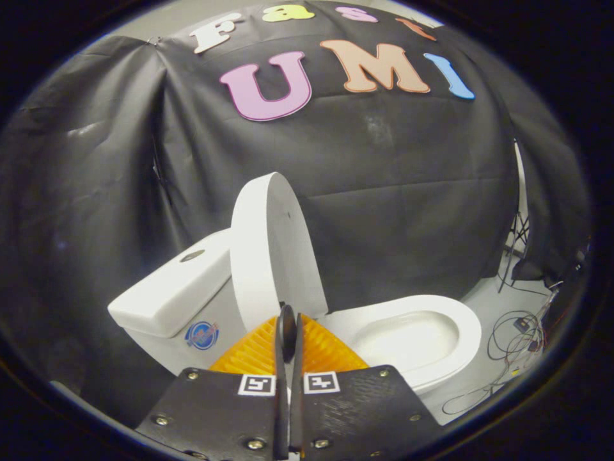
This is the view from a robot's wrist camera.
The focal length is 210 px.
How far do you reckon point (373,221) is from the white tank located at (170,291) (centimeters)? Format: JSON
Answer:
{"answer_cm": 67.0}
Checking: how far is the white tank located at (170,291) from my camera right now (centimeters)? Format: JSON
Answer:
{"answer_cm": 17.9}
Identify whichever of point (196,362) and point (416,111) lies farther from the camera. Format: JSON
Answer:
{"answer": "point (416,111)"}
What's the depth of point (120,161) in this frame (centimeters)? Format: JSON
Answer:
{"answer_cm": 38.1}
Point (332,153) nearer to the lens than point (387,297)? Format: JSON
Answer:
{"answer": true}
